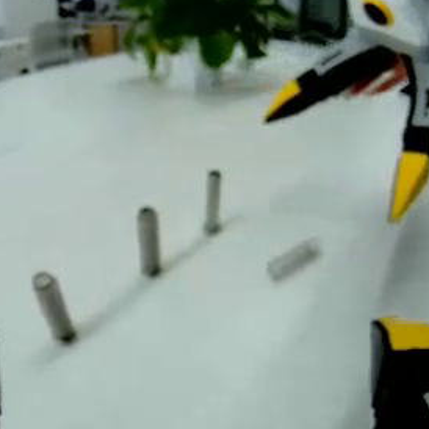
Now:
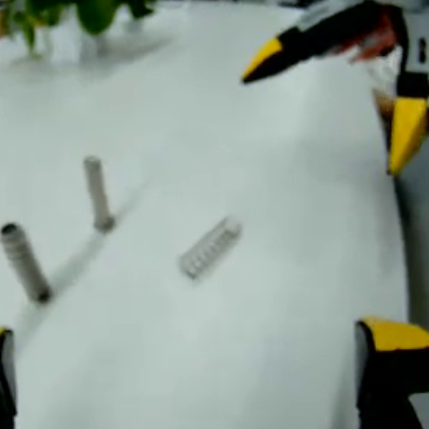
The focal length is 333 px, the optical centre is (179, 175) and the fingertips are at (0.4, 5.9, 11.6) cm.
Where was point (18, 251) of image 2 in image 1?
[148, 230]
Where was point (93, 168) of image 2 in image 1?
[214, 177]
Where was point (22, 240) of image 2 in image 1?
[154, 222]
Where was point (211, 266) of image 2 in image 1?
[293, 274]
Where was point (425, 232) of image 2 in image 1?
out of view
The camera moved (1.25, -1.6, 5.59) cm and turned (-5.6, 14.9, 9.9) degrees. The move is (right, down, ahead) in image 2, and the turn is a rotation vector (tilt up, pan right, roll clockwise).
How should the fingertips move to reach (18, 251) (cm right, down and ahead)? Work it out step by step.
In image 1: (148, 230)
Lens distortion: too large to triangulate
Depth by eye ≈ 15.7 cm
Right of the camera ≈ -8.4 cm
Down from the camera ≈ 4.0 cm
From the fingertips = (right, down, depth) - fingertips = (-8.4, 4.0, 15.7) - (0.4, 5.9, 11.6) = (-8.8, -1.9, 4.1) cm
Would the fingertips close on that exact spot? no
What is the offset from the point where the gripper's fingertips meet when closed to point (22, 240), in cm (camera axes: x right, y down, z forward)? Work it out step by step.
In image 1: (154, 222)
Lens distortion: too large to triangulate
Depth by eye ≈ 15.8 cm
Right of the camera ≈ -8.2 cm
Down from the camera ≈ 3.4 cm
From the fingertips = (right, down, depth) - fingertips = (-8.2, 3.4, 15.8) - (0.4, 5.9, 11.6) = (-8.6, -2.5, 4.2) cm
Would the fingertips close on that exact spot? no
